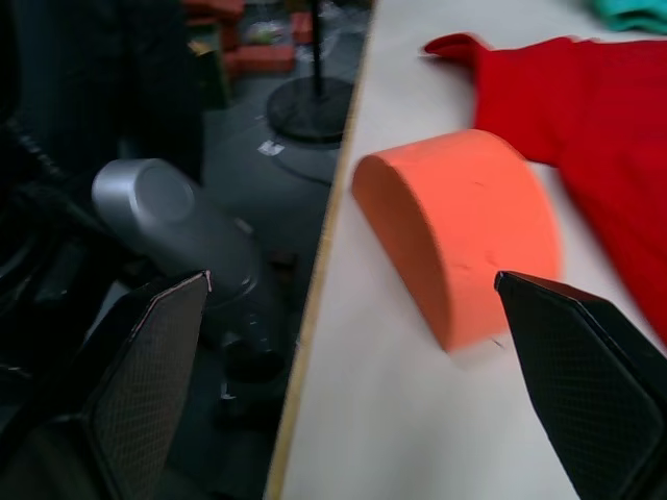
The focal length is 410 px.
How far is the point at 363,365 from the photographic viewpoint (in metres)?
0.16

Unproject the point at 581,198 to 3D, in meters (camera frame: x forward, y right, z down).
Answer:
(0.209, 0.128, -0.025)

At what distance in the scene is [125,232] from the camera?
359mm

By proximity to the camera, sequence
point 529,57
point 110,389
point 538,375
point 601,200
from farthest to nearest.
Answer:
point 529,57
point 601,200
point 538,375
point 110,389

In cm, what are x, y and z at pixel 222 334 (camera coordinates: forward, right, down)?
(54.8, -14.9, 11.7)

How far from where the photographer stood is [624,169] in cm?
22.0

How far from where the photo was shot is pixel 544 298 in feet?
0.27

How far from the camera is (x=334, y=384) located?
0.16 metres

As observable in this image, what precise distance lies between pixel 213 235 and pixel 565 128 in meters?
0.33

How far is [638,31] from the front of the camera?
331 millimetres

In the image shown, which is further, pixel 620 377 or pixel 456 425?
pixel 456 425

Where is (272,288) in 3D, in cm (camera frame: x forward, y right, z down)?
(51.4, -7.7, 5.1)

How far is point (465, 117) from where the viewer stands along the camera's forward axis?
26.2 cm

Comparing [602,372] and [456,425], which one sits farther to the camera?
[456,425]

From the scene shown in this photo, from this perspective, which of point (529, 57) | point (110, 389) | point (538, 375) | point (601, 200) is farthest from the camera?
point (529, 57)

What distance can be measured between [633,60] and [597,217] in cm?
17.6

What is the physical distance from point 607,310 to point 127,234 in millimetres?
370

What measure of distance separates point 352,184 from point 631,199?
142 mm

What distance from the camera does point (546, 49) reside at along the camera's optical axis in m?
0.30

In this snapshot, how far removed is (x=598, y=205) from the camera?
8.04 inches

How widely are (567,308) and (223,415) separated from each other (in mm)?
827

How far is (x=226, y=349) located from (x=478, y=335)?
1.572 feet

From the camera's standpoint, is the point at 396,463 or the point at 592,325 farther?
the point at 396,463
